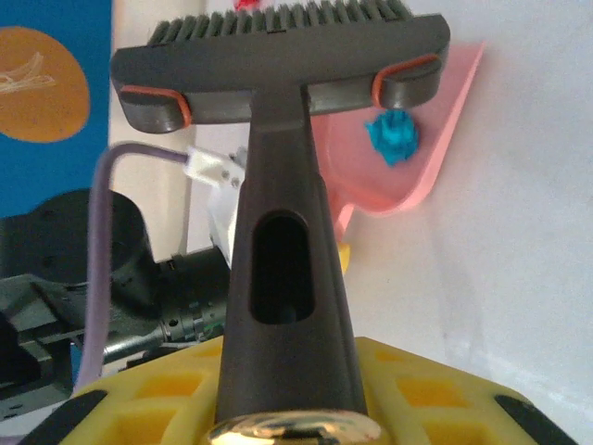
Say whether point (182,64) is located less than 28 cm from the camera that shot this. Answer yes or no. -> Yes
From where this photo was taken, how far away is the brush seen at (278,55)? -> 14.6 cm
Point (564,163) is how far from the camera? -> 19.7 cm
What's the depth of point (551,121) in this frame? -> 20.2 cm
